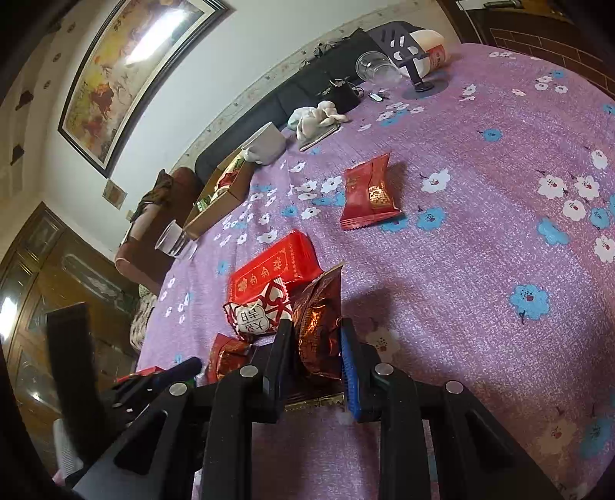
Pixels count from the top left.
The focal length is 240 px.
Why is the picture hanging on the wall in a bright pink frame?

The frame around the picture on the wall is actually dark, not bright pink.

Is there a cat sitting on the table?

No, there is no cat on the table.

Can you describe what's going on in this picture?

A black gripper is at a small shiny brown packet on a purple flowered tablecloth, with other red and brown packets nearby and more household items toward the far side of the table.

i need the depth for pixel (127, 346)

199.1 cm

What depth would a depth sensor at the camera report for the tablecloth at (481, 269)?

10.9 cm

